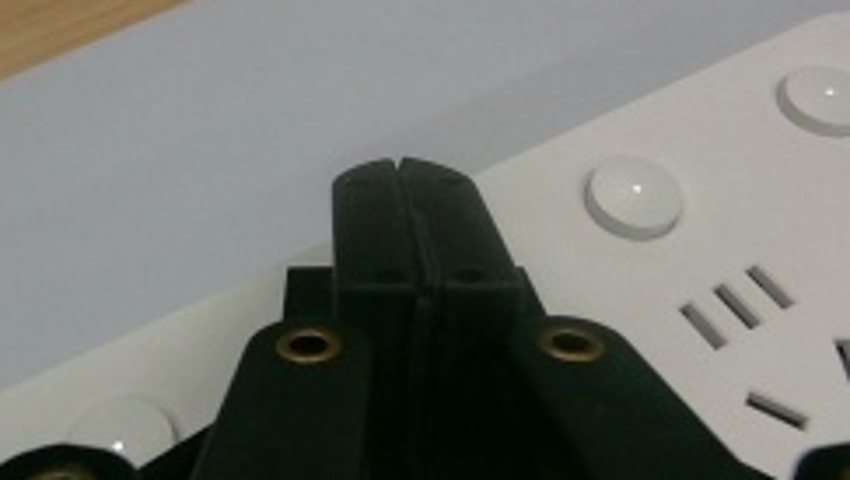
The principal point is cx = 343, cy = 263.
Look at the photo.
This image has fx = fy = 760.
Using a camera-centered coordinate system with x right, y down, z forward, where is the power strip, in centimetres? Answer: (7.2, 0.2, 11.1)
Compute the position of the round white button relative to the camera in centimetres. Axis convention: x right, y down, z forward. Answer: (4.5, -1.1, 11.8)
